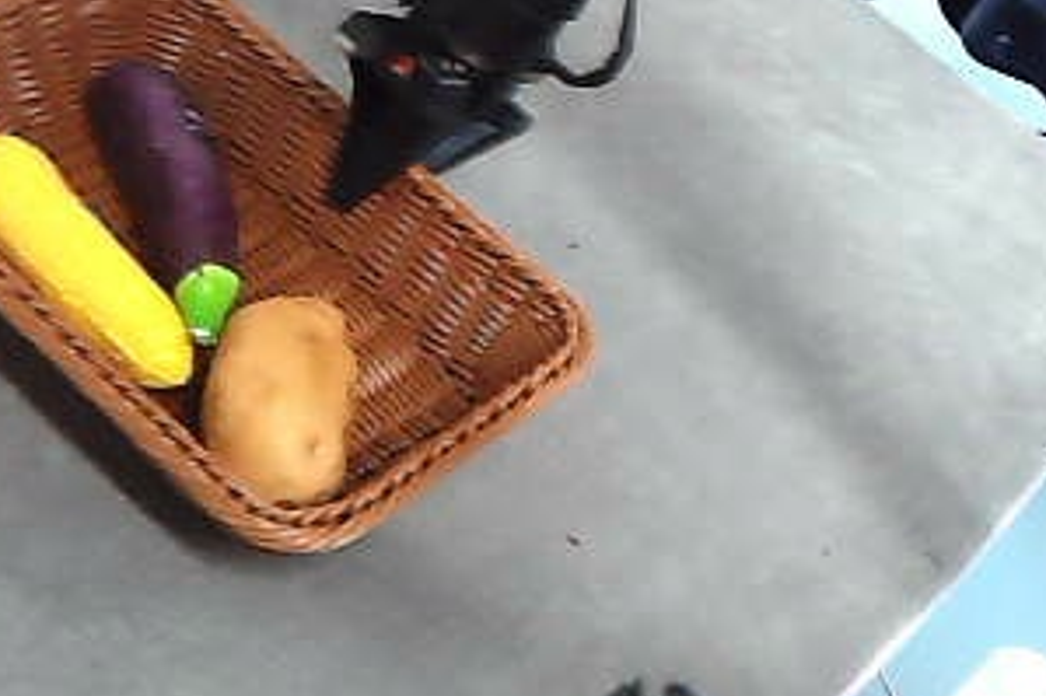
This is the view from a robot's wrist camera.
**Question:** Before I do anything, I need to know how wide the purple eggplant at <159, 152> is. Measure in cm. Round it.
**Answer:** 4cm

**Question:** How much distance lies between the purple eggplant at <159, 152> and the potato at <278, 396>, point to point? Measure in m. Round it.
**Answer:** 0.15m

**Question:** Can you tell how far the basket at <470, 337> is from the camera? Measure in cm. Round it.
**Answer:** 69cm

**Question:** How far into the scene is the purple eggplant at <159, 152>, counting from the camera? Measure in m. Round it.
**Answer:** 0.69m

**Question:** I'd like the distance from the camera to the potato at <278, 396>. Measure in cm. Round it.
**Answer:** 61cm

